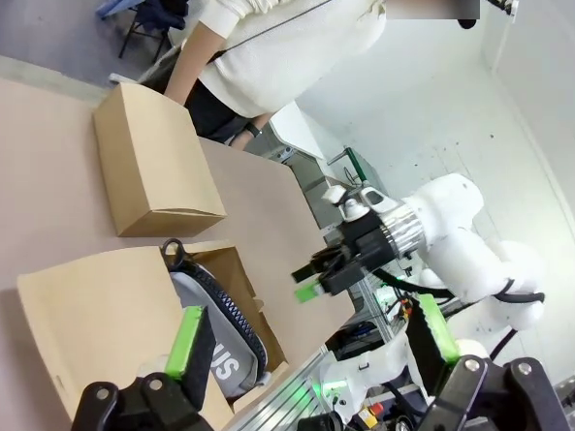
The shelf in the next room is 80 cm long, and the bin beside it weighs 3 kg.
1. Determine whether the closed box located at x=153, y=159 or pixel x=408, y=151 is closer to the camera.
The closed box located at x=153, y=159
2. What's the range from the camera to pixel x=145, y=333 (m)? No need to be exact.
0.4 m
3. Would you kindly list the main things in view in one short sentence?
In view are two cardboard boxes, a grey zippered case, a table, a white robot arm, black gripper parts with green pads, and a person in a white top.
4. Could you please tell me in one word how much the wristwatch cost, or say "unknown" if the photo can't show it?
Unknown
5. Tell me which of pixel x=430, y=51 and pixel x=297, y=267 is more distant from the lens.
Pixel x=430, y=51
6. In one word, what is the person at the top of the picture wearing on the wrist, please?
Watch
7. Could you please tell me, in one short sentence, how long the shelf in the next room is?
The shelf in the next room is 80 cm long.
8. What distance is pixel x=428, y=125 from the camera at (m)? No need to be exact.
3.3 m
